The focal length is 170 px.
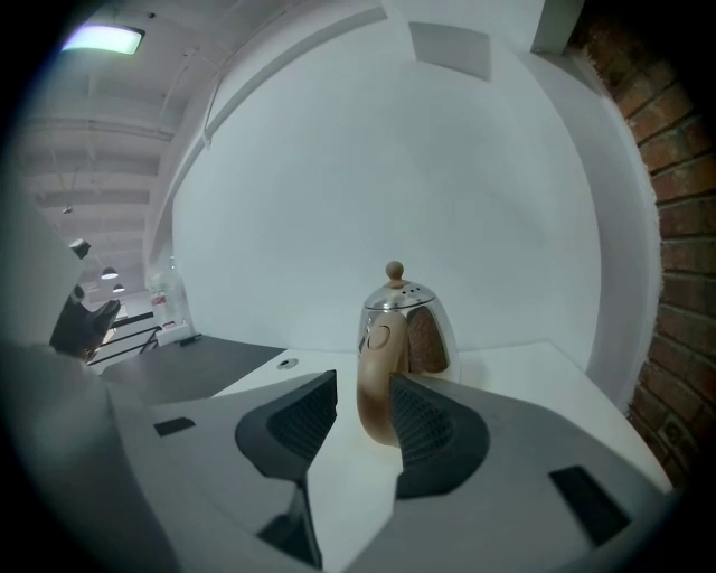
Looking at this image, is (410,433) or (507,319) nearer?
(410,433)

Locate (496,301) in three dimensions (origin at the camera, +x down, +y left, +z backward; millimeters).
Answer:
(29, -305, -315)

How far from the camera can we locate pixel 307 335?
53.3 cm

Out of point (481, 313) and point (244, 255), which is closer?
point (481, 313)

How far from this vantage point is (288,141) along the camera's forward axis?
454mm

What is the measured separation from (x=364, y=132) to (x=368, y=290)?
0.431m

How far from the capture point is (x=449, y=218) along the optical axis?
0.328 meters

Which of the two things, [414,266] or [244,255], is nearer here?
[414,266]

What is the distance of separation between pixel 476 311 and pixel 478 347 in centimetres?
9.2

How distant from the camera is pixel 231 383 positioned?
0.378m

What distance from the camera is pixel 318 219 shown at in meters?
0.453

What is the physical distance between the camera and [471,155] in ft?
0.912

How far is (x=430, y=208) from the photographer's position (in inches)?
13.38

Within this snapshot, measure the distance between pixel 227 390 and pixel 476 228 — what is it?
0.725m

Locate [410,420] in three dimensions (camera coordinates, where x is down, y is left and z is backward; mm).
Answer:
(84, -32, -89)

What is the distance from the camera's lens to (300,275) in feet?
1.659

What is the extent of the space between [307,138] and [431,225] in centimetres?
48.2
